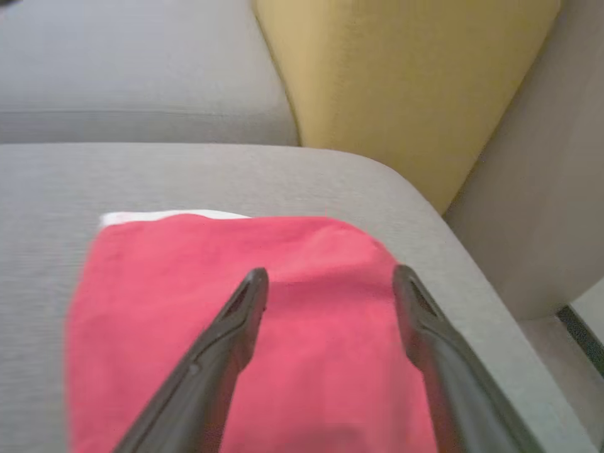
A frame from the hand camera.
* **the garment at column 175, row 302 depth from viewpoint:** 0.143 metres
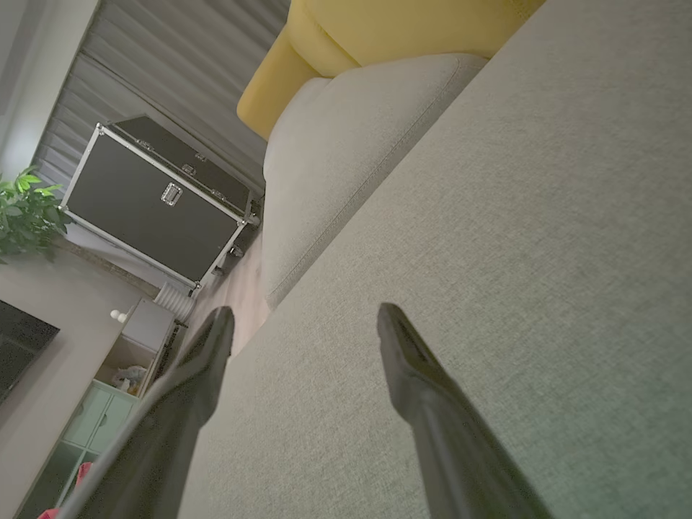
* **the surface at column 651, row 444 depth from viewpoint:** 0.123 metres
